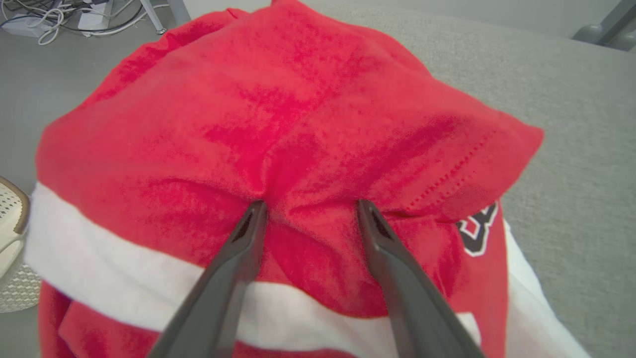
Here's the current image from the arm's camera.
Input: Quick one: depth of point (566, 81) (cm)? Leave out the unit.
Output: 20.5
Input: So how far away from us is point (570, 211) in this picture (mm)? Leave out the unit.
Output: 141
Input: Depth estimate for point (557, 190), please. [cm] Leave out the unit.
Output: 14.8
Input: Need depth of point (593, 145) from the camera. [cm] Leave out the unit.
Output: 16.6
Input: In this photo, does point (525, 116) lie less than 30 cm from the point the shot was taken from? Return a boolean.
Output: True
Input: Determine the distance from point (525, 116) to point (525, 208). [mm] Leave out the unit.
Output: 81
